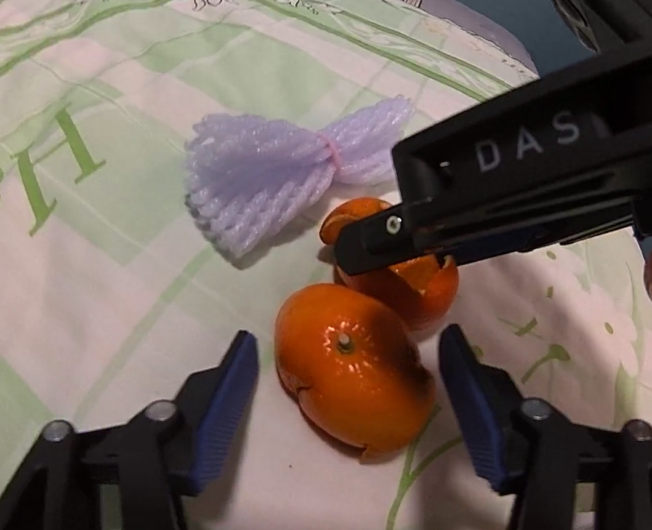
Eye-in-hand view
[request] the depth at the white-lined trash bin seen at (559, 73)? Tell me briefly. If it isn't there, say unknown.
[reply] unknown
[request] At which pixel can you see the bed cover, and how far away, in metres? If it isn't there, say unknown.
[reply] (40, 82), 0.188 m
